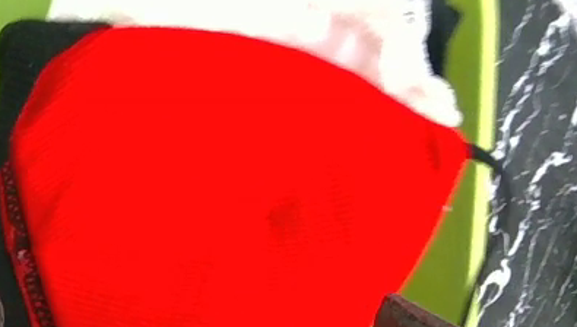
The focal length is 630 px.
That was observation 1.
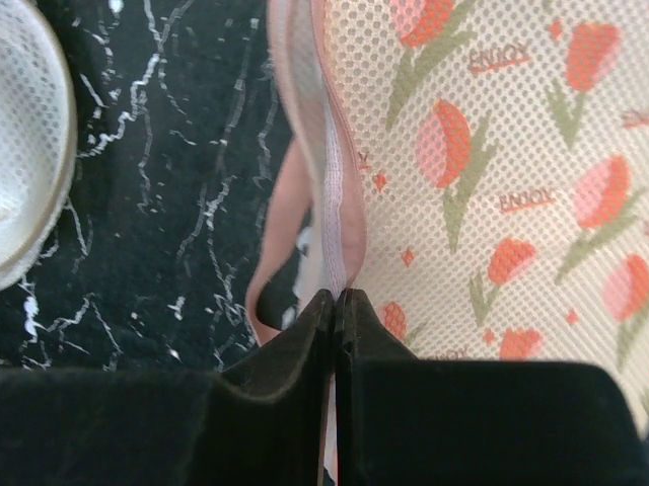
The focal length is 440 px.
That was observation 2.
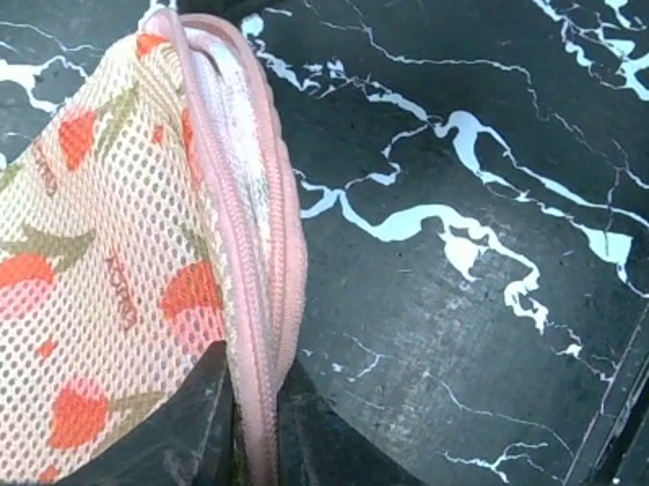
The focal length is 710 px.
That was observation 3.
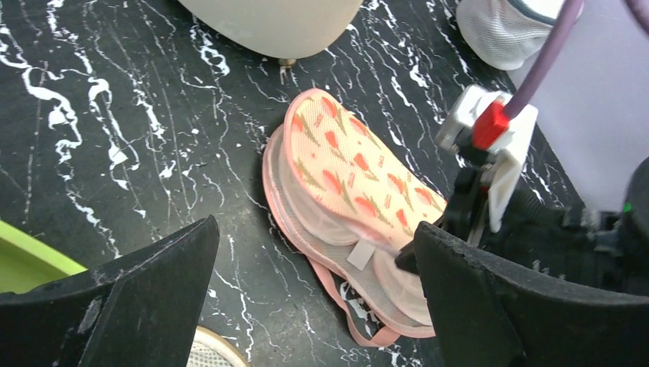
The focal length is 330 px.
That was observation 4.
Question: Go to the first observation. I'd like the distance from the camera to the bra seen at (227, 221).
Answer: 0.168 meters

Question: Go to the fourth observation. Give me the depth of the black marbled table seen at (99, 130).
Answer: 0.321 meters

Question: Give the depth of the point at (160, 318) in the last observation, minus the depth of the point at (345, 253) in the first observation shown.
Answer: -0.080 meters

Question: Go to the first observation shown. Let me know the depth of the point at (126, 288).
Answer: 0.155 meters

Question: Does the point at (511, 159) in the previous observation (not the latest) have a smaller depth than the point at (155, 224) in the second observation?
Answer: No

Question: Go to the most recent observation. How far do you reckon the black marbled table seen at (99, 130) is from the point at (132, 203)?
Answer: 0.080 meters

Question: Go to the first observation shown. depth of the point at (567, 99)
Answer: 0.491 meters

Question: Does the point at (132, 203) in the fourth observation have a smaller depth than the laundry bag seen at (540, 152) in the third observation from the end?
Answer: No

